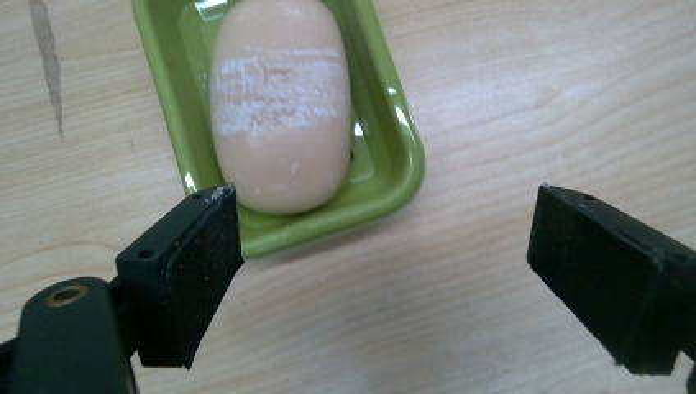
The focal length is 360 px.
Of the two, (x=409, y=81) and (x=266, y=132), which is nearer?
(x=266, y=132)

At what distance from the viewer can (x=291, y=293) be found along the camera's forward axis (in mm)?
171

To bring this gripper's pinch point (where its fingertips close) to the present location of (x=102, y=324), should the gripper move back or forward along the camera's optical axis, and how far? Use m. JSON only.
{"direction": "back", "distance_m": 0.056}

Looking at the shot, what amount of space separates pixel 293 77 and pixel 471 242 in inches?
4.26

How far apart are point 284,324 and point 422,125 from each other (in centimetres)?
11.6

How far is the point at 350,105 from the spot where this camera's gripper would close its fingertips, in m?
0.055

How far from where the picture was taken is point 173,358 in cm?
6.9

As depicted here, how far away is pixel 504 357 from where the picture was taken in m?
0.163

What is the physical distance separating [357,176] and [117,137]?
126 millimetres

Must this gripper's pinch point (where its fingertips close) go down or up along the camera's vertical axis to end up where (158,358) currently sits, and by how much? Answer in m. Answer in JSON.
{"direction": "down", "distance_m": 0.030}

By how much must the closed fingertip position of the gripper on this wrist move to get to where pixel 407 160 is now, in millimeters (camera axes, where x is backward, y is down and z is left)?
(-25, -16, -13)

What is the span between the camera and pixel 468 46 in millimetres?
169

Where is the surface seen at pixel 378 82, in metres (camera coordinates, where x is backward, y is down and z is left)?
(-0.142, -0.046, -0.012)

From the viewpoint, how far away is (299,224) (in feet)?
0.450

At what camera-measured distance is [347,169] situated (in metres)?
0.150

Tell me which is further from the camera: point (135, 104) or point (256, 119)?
point (135, 104)

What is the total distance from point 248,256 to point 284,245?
0.58 inches

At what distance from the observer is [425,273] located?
168 millimetres

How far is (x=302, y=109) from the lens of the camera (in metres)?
0.139

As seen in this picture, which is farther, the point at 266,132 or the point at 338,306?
the point at 338,306

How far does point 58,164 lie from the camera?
18.3cm

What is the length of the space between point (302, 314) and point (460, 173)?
0.101m

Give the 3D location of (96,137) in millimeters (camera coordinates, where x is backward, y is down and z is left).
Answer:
(-183, -31, 130)

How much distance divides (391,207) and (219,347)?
0.111 metres

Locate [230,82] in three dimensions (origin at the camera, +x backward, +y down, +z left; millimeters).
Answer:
(-141, -45, 47)
